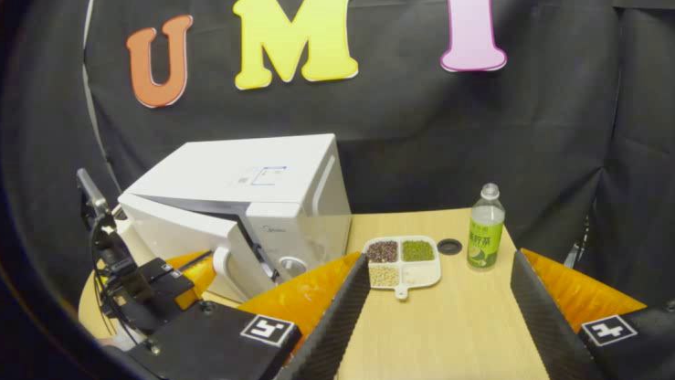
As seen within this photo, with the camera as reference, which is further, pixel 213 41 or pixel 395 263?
pixel 213 41

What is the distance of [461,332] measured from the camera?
15.95 inches

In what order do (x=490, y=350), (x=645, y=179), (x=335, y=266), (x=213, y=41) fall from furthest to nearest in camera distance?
(x=213, y=41)
(x=645, y=179)
(x=490, y=350)
(x=335, y=266)

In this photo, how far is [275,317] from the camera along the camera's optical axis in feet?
0.328

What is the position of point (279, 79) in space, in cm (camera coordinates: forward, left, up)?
(74.7, 17.6, 32.7)

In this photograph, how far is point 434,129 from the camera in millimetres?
715

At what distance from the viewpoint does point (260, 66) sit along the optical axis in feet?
2.402

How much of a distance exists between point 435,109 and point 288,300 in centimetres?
69.0

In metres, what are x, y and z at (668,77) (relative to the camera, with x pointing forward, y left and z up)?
(0.278, -0.718, 0.261)

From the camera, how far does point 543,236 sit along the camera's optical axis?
32.12 inches

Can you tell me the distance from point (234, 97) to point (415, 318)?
76.9cm

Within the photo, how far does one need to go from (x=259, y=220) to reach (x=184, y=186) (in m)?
0.215

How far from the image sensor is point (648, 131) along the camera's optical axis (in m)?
0.394

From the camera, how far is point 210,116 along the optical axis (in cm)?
83.0

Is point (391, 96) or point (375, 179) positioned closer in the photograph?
point (391, 96)

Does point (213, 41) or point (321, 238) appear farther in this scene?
point (213, 41)

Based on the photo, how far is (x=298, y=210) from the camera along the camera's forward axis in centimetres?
40.8

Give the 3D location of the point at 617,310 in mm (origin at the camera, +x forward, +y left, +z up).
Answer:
(60, -91, -58)

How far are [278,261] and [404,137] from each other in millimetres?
495

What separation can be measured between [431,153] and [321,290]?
0.702 m

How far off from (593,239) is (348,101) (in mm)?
956

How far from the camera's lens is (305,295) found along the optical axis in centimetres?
11.7

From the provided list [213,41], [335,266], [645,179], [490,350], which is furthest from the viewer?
[213,41]
